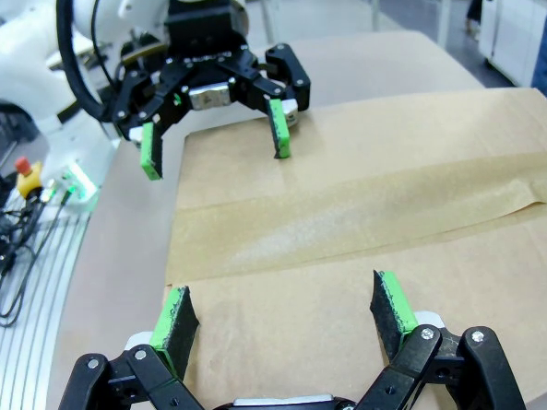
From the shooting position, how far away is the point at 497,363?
0.073 m

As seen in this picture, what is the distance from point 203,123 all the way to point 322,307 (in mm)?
394

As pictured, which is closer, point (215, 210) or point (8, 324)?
point (215, 210)

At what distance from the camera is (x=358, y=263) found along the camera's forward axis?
0.538 feet

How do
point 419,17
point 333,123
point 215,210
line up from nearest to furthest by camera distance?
point 215,210, point 333,123, point 419,17

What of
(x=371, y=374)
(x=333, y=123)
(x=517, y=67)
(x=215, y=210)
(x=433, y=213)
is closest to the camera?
(x=371, y=374)

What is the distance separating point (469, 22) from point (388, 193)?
350.4 cm

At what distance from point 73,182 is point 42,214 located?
121 mm

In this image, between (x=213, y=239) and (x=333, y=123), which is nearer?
(x=213, y=239)

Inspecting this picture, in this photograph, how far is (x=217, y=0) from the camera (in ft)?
0.753

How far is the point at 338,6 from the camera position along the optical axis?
10.494ft

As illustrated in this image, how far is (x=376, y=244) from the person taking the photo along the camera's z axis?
6.66 inches

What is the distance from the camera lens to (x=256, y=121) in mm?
268

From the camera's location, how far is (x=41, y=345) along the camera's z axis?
41.8 cm

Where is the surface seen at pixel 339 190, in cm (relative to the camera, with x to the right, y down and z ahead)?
(3.9, -0.9, 19.7)

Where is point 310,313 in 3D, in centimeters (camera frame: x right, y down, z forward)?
(1.7, 5.0, 15.0)

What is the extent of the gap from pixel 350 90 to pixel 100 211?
0.395 meters

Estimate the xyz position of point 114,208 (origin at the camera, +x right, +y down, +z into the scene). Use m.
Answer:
(-0.197, 0.004, 0.388)

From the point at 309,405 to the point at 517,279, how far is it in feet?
0.438

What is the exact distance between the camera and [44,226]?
1.896 feet

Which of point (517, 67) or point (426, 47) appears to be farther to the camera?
point (517, 67)

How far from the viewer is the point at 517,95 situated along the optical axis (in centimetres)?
24.4

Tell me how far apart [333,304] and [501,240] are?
0.334 feet
